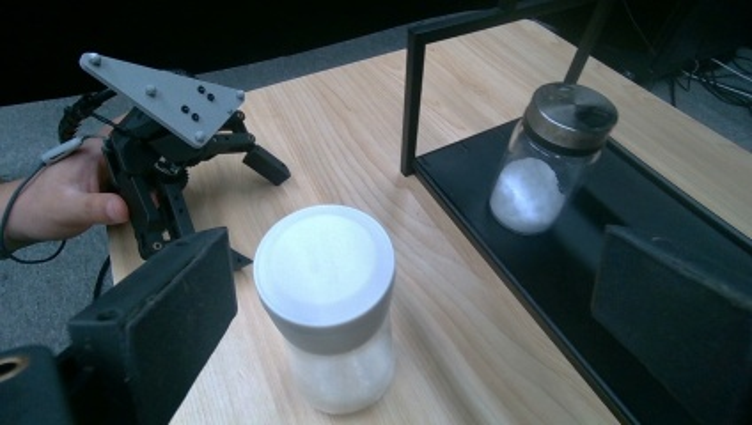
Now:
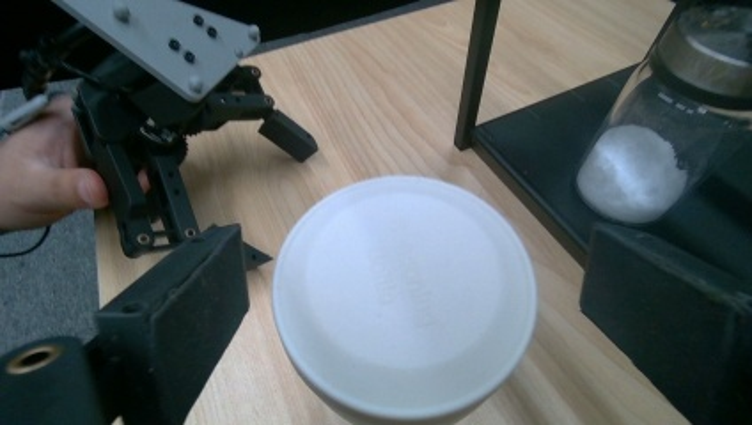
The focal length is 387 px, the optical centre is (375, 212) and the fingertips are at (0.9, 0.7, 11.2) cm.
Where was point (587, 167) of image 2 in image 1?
[495, 191]
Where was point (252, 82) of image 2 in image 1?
[238, 123]
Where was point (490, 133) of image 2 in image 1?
[427, 163]
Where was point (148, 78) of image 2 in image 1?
[165, 132]
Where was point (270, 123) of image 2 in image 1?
[252, 154]
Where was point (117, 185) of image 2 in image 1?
[138, 206]
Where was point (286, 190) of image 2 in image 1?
[264, 207]
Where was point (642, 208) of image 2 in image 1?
[531, 222]
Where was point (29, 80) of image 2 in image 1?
[65, 125]
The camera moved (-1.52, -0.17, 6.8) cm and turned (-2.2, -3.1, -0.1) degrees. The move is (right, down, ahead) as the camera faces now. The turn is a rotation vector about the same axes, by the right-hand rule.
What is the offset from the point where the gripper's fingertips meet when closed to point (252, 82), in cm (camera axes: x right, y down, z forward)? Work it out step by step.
In image 1: (238, 123)
Lens distortion: small
With the camera's turn undone = (238, 123) rotated by (2.2, 3.1, 0.1) degrees = (260, 109)
Shift in y = 109 - 82 = 27 px
Pixels from centre = 109 - 212 = -103 px
Depth = (focal length * move down - pixels from centre * move ahead) / shift = (387 * (-0.17) - (-103) * 6.8) / 27 = (-65.79 - (-700.4)) / 27 = 634.61 / 27 = 23.5 cm
Right of the camera = (x - centre x) * depth / focal length = (252 - 375) * 23.5 / 387 = -7.5 cm
Down from the camera = (y - centre y) * depth / focal length = (82 - 212) * 23.5 / 387 = -7.9 cm
From the fingertips = (right, down, depth) - fingertips = (-7.5, -7.9, 23.5) - (0.9, 0.7, 11.2) = (-8.4, -8.6, 12.3) cm
Between the fingers? no
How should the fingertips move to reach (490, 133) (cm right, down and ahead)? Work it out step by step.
In image 1: (427, 163)
Lens distortion: small
With the camera's turn undone = (427, 163) rotated by (2.2, 3.1, 0.1) degrees = (449, 147)
Shift in x = 449 - 490 = -41 px
Pixels from centre = 449 - 375 = 74 px
Depth = (focal length * move right - pixels from centre * move ahead) / shift = (387 * (-1.52) - 74 * 6.8) / (-41) = (-588.24 - 503.2) / (-41) = -1091.44 / (-41) = 26.6 cm
Right of the camera = (x - centre x) * depth / focal length = (490 - 375) * 26.6 / 387 = 7.9 cm
Down from the camera = (y - centre y) * depth / focal length = (133 - 212) * 26.6 / 387 = -5.4 cm
From the fingertips = (right, down, depth) - fingertips = (7.9, -5.4, 26.6) - (0.9, 0.7, 11.2) = (7.0, -6.1, 15.4) cm
Between the fingers? no
